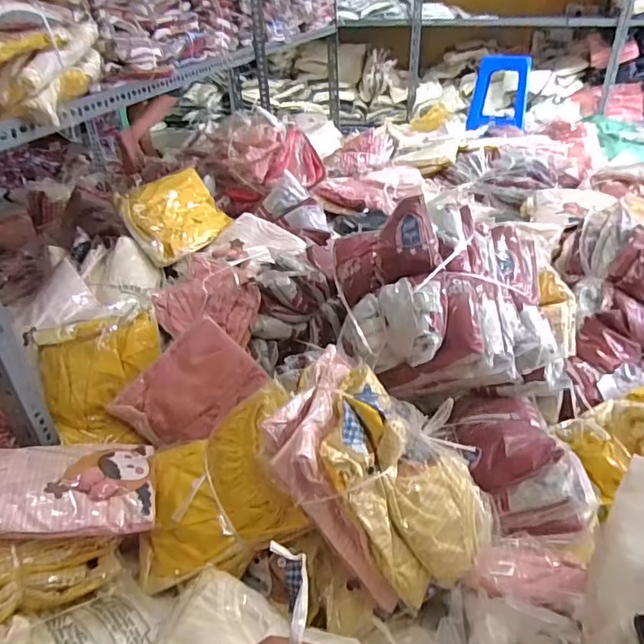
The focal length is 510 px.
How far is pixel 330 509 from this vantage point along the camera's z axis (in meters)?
0.647

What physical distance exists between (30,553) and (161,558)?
0.165m

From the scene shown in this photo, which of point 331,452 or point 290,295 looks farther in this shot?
point 290,295

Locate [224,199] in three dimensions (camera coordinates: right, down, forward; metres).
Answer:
(-0.281, -0.354, 1.442)

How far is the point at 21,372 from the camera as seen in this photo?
0.791 metres

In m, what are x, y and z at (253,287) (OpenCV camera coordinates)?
(-0.140, -0.070, 1.024)

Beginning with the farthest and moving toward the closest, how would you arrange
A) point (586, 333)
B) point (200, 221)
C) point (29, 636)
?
point (200, 221)
point (586, 333)
point (29, 636)

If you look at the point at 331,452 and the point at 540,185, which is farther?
the point at 540,185

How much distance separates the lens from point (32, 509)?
61.7cm

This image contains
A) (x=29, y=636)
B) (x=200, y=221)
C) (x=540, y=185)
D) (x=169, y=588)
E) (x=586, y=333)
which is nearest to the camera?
(x=29, y=636)

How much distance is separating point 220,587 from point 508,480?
43.6 cm

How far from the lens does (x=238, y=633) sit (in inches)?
21.71

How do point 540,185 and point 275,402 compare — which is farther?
point 540,185

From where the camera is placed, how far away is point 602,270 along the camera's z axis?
3.590 ft

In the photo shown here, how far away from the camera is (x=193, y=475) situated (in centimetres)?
77.0

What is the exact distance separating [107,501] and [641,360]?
1.005m

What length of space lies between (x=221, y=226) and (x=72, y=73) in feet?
1.736

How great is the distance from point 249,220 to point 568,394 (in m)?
0.813

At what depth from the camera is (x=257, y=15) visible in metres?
1.612

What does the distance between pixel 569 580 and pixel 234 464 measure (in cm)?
44.3

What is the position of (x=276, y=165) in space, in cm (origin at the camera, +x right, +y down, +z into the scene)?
(-12.8, -43.6, 139.5)

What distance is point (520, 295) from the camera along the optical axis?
92.8 cm

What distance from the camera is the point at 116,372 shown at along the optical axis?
2.970ft
